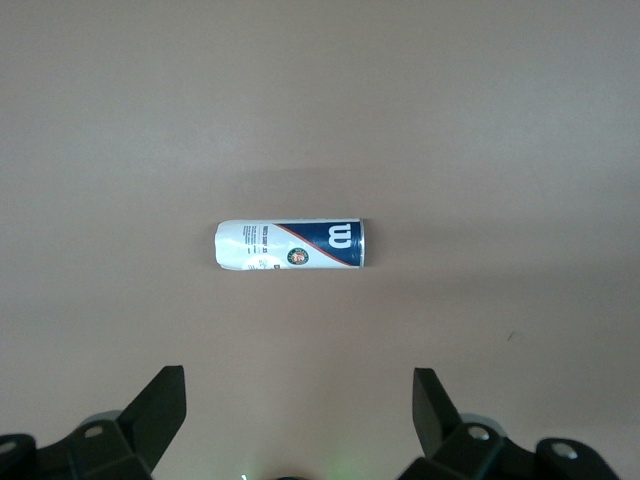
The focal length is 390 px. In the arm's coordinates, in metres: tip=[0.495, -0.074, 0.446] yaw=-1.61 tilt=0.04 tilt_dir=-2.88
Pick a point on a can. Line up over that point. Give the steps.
Can: pixel (318, 242)
Going straight down, the gripper lands at: (313, 255)
Gap right in the picture ~ 0.008 m
Gap up in the picture ~ 0.018 m
Picture right, in the arm's axes = (cos(yaw), sin(yaw)) = (cos(-1.61), sin(-1.61)) = (-0.039, -0.999)
Picture up, in the arm's axes = (-sin(yaw), cos(yaw)) = (0.999, -0.039)
Move = gap right * picture right + gap up * picture up = 0.008 * (-0.039, -0.999) + 0.018 * (0.999, -0.039) = (0.018, -0.009) m
Target = tip + move = (0.495, -0.074) + (0.018, -0.009) = (0.513, -0.083) m
Distance to move = sqrt(0.018**2 + (-0.009)**2) = 0.02012 m
Lined up already (within 0.02 m)? 0.02012 >= 0.02, so no
